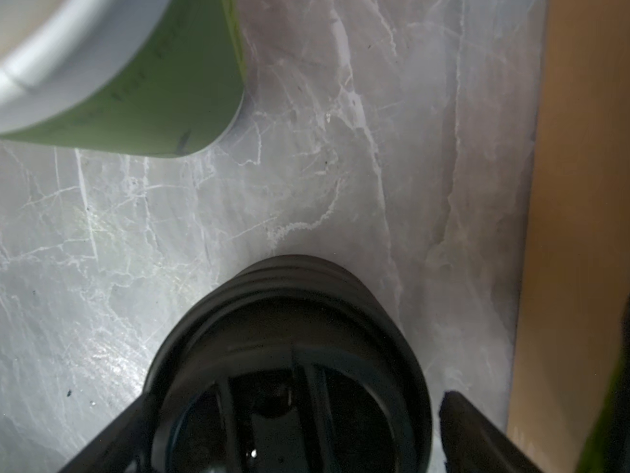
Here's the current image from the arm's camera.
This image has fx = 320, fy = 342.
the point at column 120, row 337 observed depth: 15 cm
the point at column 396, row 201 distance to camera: 15 cm
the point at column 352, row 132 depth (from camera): 15 cm
